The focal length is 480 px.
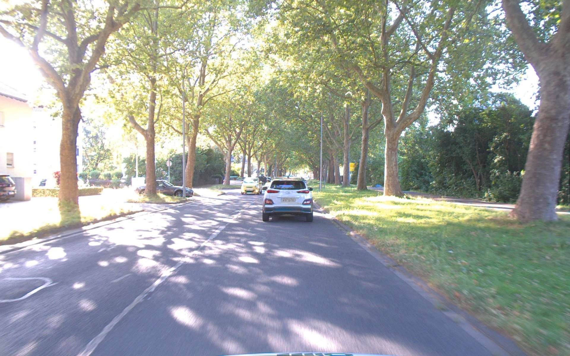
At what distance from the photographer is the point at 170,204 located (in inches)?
1051

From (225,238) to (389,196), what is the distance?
15696mm

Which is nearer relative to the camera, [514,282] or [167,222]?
[514,282]

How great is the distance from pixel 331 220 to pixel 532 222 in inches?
296

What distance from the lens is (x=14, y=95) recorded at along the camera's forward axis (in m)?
34.4

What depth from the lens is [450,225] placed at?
1237 centimetres

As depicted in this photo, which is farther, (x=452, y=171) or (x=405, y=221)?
(x=452, y=171)

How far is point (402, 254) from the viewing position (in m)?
8.90

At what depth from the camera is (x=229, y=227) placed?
1475 cm

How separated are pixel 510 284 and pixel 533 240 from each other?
4.23 meters

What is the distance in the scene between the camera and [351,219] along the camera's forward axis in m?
16.0

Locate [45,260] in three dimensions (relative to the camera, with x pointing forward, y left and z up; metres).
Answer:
(8.66, 4.42, -1.47)

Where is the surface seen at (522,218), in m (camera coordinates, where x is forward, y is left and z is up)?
(11.67, -5.68, -1.00)

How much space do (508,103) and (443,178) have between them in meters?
11.0

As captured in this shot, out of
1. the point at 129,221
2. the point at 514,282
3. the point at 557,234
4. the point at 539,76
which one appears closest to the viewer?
the point at 514,282

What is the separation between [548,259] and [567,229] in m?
3.40

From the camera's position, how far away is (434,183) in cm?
3701

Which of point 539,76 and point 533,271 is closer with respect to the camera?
point 533,271

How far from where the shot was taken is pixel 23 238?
1118cm

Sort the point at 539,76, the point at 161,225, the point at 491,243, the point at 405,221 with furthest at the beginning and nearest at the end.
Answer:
the point at 161,225 → the point at 405,221 → the point at 539,76 → the point at 491,243

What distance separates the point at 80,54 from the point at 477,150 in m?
23.8

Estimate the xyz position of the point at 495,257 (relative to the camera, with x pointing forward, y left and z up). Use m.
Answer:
(7.95, -3.42, -1.31)

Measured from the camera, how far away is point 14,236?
10984 mm
